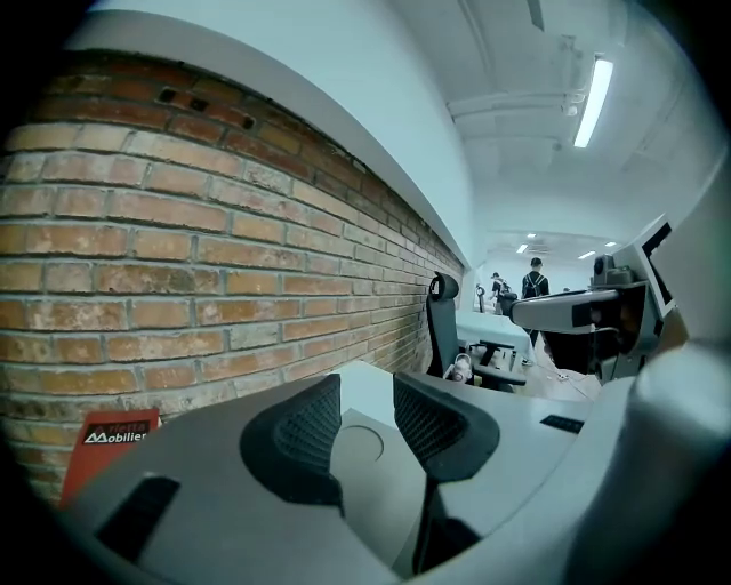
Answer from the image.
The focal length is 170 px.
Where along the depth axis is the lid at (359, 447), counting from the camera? 206mm
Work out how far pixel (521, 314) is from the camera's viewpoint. 127mm
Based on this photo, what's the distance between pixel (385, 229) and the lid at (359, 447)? 672mm
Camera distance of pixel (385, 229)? 663mm
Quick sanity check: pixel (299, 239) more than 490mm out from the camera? no
